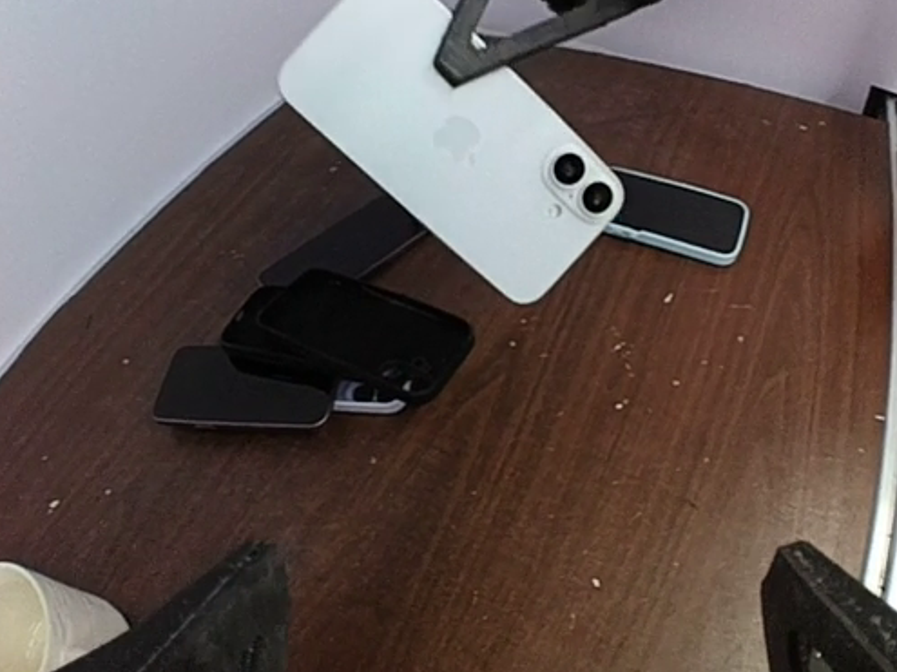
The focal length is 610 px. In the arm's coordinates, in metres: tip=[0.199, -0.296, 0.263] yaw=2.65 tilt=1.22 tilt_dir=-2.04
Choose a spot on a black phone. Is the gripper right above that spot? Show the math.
Black phone: pixel (205, 393)
Where the gripper would land: below the image
Error right in the image ~ -0.247 m
Error up in the image ~ 0.188 m
Image right, in the arm's axes = (cos(yaw), sin(yaw)) = (cos(2.65), sin(2.65)) = (-0.882, 0.472)
Image up, in the arm's axes = (-sin(yaw), cos(yaw)) = (-0.472, -0.882)
Move = error right * image right + error up * image up = -0.247 * (-0.882, 0.472) + 0.188 * (-0.472, -0.882) = (0.129, -0.282) m
New position = tip + move = (0.199, -0.296) + (0.129, -0.282) = (0.328, -0.578) m
Length of the move = sqrt(0.129**2 + (-0.282)**2) = 0.310 m
Lined up (within 0.02 m)? 0.310 >= 0.02, so no
